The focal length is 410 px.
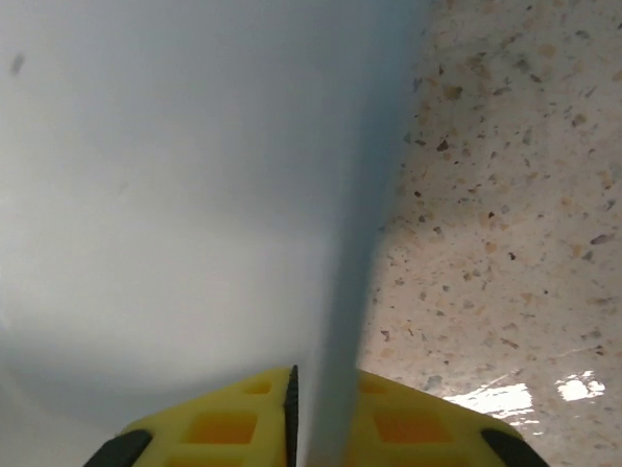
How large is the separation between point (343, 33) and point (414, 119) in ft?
0.093

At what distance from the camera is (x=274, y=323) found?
0.136 meters

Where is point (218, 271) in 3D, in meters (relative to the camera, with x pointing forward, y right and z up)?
(0.137, -0.031, -0.013)

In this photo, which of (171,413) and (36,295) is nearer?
(171,413)

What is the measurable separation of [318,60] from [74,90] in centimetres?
8.2

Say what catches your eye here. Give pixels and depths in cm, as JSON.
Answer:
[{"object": "white tray", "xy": [161, 169], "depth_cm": 13.3}]

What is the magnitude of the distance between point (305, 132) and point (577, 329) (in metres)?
0.092

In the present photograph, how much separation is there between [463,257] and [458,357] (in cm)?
3.1

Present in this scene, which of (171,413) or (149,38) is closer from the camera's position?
(171,413)

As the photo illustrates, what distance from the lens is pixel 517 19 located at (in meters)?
0.093

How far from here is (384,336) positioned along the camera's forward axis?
12.4 cm

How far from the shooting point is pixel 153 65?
0.122m

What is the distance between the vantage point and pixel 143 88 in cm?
12.6

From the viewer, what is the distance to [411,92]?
102 millimetres

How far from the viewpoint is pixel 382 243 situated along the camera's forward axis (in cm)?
11.6

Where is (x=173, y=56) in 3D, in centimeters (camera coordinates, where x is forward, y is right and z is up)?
(12.0, -4.1, 5.2)

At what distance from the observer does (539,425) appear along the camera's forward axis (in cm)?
12.0

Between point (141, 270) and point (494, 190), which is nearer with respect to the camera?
point (494, 190)
